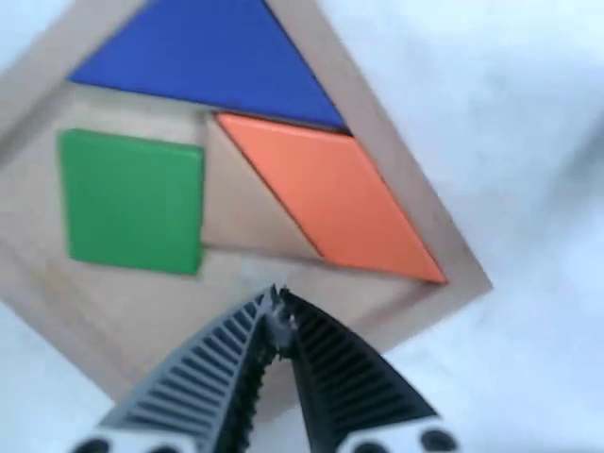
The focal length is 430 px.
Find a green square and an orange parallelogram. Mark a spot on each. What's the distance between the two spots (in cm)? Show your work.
Green square: pixel (133, 202), depth ≈ 11.4 cm
Orange parallelogram: pixel (330, 198), depth ≈ 11.2 cm
Gap in the image plane ≈ 5.3 cm
Depth gap = 11.4 - 11.2 = 0.2 cm
Distance = √(gap in the image plane² + depth gap²) = √(5.3² + 0.2²) = 5.3 cm
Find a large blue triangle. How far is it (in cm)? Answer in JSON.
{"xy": [209, 52], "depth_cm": 9.9}
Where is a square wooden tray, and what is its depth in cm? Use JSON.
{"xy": [415, 217], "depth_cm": 11.5}
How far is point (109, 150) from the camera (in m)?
0.108
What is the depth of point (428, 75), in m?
0.109
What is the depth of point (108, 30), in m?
0.098
